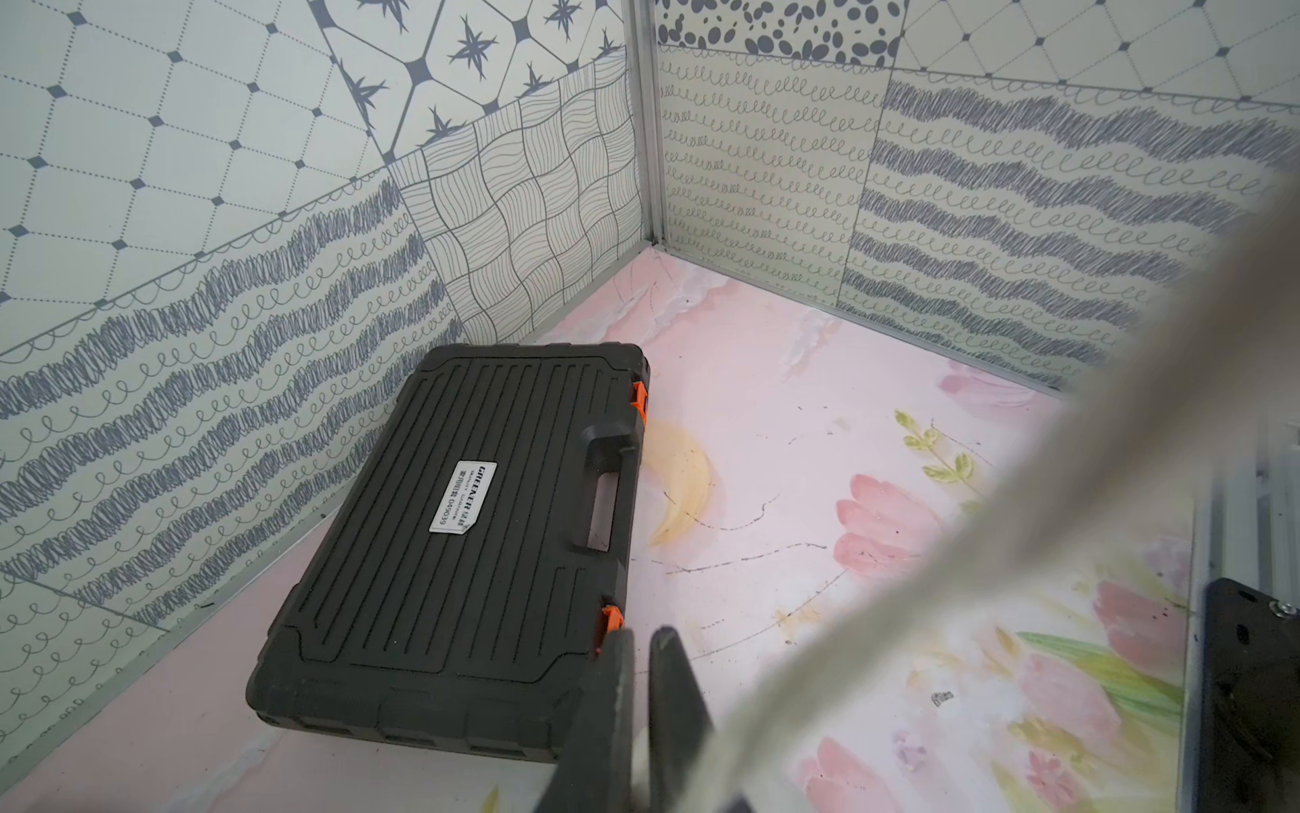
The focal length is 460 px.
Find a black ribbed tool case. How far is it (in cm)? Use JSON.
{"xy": [435, 633], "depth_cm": 34.6}
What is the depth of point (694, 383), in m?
0.58
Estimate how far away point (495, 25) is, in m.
0.49
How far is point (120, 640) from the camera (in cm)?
43.7
